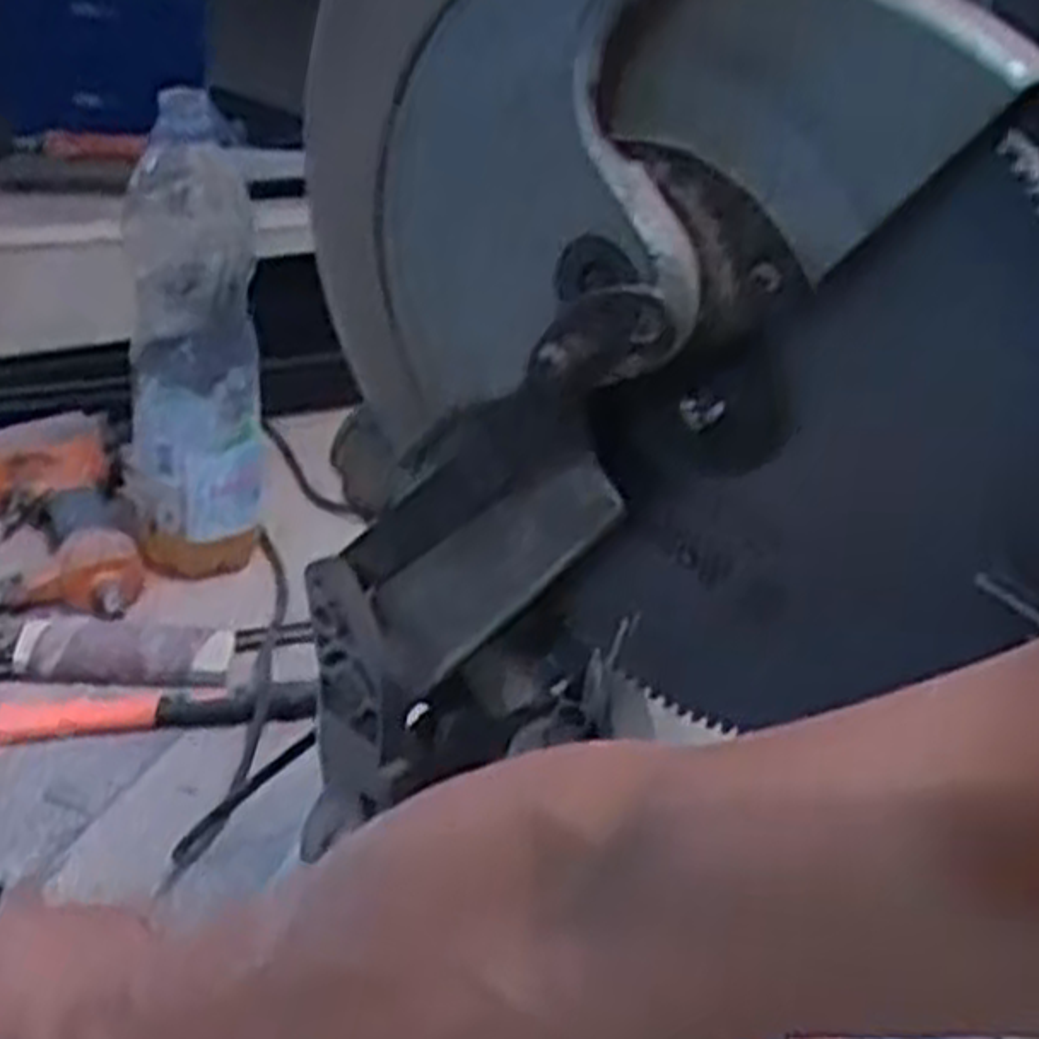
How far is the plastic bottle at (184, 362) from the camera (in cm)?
95.9
